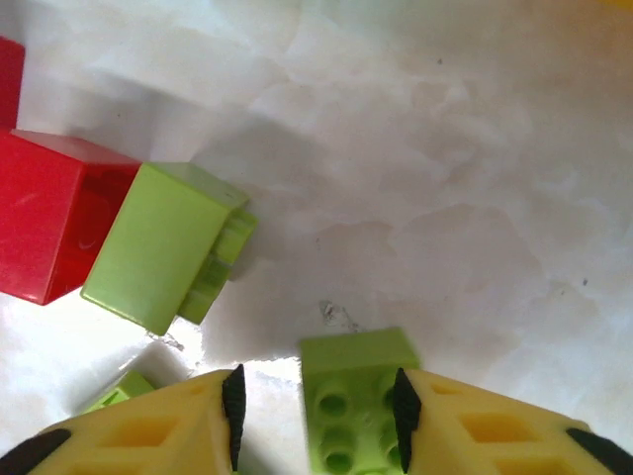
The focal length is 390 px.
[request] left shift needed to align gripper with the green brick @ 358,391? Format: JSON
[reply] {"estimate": false}
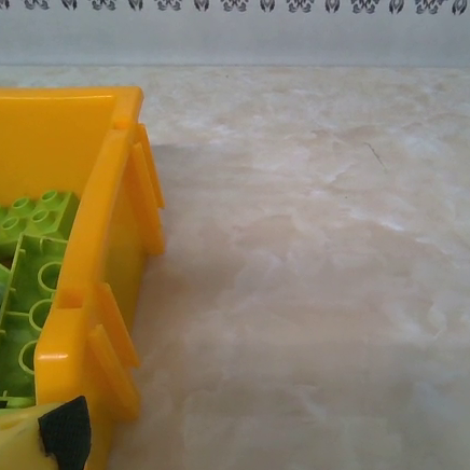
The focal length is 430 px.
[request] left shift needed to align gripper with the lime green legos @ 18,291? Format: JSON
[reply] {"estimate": true}
